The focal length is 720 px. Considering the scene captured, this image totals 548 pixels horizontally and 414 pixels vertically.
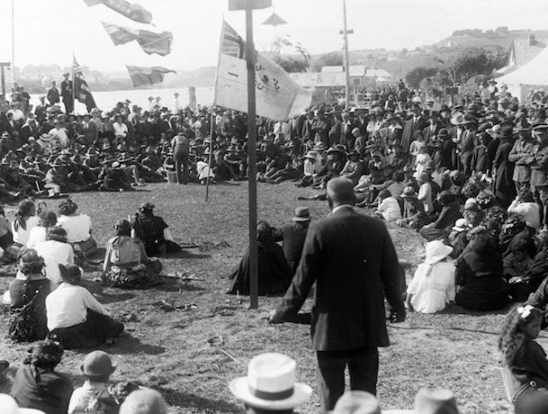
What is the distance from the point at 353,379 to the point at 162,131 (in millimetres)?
21833

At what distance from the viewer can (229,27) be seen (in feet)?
30.7

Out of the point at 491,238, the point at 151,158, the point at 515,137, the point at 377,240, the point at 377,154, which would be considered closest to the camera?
the point at 377,240

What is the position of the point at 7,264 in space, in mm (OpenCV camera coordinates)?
(-4326, 929, 11891)

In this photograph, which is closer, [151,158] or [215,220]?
[215,220]

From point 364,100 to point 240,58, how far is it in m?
31.7

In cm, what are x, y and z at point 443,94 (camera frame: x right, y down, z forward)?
(1042, -690, 4424)

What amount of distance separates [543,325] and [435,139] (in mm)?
8829

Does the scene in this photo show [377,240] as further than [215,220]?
No

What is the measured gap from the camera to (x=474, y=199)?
11529 millimetres

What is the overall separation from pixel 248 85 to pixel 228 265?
12.8 ft

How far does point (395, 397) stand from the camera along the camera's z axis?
6.55 meters

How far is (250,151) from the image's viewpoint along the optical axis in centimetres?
901

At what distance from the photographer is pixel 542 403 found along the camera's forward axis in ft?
11.4

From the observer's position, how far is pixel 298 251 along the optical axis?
1034 cm

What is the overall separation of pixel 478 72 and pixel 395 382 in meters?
59.0

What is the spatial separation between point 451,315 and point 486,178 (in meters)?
6.32

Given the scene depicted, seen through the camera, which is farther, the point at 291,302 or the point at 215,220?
the point at 215,220

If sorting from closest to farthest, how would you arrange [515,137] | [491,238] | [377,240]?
1. [377,240]
2. [491,238]
3. [515,137]

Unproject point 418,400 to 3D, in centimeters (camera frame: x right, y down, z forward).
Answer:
(75, 100, 371)

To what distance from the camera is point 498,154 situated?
46.2 feet

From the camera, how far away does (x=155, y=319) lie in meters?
9.08

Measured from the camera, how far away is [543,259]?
907 centimetres
